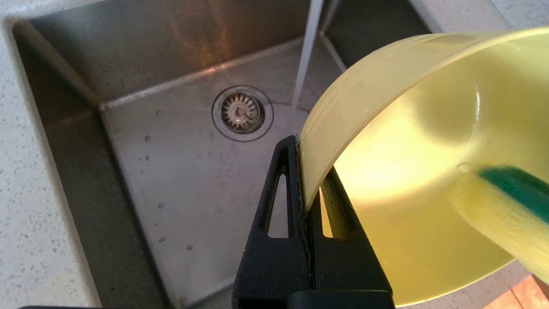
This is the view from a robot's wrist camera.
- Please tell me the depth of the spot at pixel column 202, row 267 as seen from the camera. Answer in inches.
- 18.6 inches.
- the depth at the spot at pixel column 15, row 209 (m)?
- Estimated at 0.271 metres.
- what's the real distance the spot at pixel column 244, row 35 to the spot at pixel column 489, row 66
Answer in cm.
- Close to 46.2 centimetres.
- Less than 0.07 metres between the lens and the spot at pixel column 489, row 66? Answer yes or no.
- No
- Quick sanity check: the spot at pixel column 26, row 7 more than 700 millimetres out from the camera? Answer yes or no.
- No
